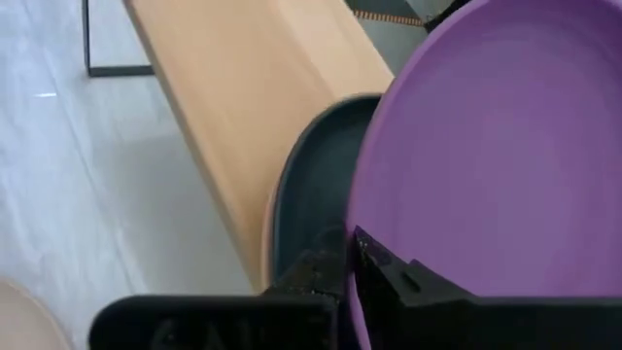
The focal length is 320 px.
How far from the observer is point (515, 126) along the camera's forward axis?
0.137 m

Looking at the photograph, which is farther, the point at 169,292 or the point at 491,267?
the point at 169,292

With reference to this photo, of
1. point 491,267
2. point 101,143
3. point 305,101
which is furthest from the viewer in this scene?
point 101,143

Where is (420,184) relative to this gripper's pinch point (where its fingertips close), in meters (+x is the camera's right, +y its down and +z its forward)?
(0.032, -0.015, 0.015)

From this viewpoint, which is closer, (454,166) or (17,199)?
(454,166)

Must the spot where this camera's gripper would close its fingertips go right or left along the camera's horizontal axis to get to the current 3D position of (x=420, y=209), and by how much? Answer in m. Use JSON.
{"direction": "right", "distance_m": 0.033}

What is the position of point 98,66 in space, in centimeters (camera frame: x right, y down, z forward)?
(-19.9, -10.2, 28.9)

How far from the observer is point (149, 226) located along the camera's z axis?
0.829ft

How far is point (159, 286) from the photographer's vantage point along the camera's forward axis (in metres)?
0.238

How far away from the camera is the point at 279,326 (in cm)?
3.6

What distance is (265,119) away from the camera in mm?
164

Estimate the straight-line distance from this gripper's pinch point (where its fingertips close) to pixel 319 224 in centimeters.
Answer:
3.1

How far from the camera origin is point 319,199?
14.1 cm

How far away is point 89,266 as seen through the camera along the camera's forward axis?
220 mm

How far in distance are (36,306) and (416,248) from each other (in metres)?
0.232

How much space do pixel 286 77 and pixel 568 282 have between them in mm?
184

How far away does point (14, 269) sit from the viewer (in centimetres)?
20.0

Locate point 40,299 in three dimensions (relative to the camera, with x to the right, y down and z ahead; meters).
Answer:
(-0.175, 0.079, 0.200)

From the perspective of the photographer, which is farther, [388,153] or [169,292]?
[169,292]

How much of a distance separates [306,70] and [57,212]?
0.205 metres

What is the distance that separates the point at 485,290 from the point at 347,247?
0.303ft

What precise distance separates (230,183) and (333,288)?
89 millimetres

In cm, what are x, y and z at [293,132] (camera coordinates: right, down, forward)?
(-1.0, -2.4, 16.9)

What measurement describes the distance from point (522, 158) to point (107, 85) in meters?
0.328

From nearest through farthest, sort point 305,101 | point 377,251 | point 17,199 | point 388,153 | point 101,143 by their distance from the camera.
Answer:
point 377,251 → point 388,153 → point 305,101 → point 17,199 → point 101,143

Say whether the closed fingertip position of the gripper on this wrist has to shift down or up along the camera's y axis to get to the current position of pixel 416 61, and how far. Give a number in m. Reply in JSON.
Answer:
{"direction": "up", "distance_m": 0.057}

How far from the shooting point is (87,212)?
234 mm
